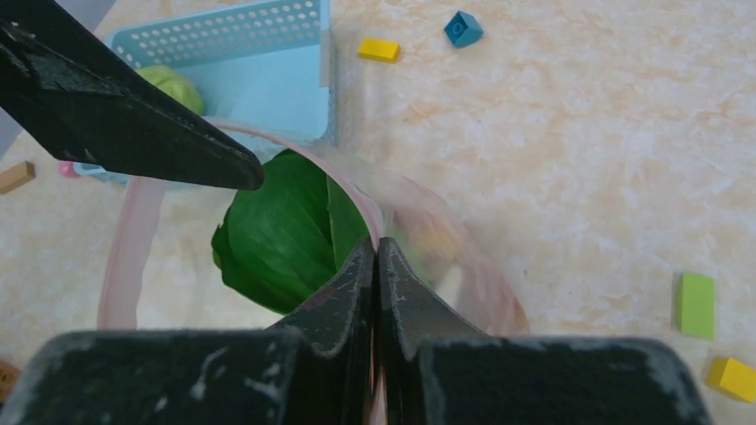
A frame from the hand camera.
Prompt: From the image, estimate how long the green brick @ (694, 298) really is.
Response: 53 mm

